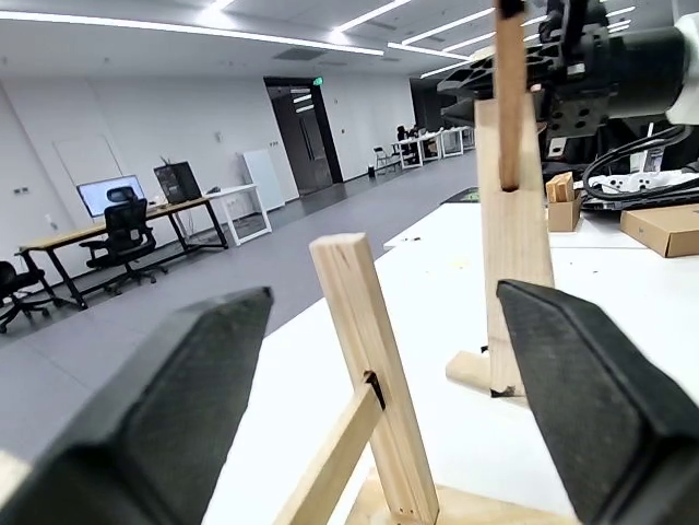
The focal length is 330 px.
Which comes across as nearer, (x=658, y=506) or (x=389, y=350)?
(x=658, y=506)

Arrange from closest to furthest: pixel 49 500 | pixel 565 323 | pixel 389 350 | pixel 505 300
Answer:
1. pixel 49 500
2. pixel 565 323
3. pixel 505 300
4. pixel 389 350

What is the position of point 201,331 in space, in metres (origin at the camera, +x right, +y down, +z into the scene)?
(-0.032, 0.010, 0.066)

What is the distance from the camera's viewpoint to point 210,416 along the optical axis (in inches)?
2.69

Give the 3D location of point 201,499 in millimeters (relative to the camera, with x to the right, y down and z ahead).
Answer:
(-32, 44, 66)

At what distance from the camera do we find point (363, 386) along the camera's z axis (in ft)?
0.617

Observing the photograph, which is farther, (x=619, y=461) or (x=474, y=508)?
(x=474, y=508)

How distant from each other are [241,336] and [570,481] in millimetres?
79

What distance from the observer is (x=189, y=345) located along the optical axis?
6.3 cm

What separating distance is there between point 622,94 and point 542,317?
269 millimetres

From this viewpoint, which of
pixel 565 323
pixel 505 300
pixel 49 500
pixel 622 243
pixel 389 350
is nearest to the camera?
pixel 49 500

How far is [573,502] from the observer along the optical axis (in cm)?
6.7

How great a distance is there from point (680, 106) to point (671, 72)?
0.028m

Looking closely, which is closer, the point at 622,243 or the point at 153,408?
the point at 153,408

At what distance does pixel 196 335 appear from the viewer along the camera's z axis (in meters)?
0.065

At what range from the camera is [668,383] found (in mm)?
53

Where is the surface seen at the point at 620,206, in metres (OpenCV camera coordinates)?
(0.499, -0.141, 0.637)

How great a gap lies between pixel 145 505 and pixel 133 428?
0.047 ft

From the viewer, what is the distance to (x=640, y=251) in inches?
22.29

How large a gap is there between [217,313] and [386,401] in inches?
5.85

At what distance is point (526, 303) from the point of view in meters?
0.082

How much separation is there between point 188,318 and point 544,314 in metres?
0.076

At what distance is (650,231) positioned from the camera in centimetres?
54.9
